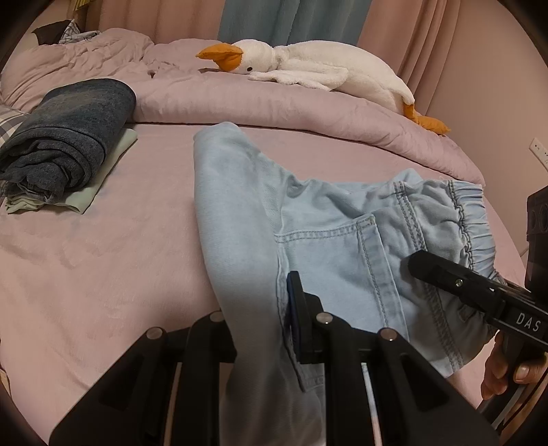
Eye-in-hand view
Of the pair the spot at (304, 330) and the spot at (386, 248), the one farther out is the spot at (386, 248).
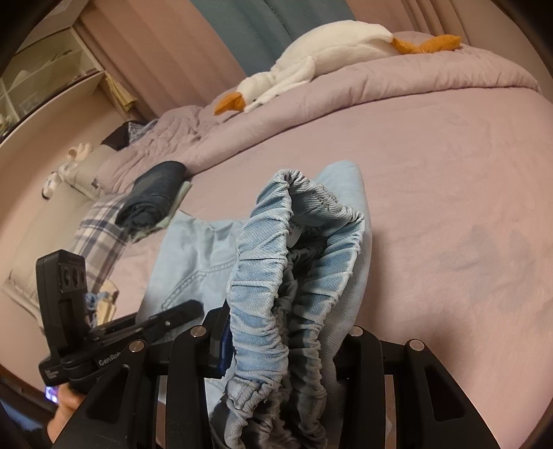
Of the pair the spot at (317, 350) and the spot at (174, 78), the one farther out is the spot at (174, 78).
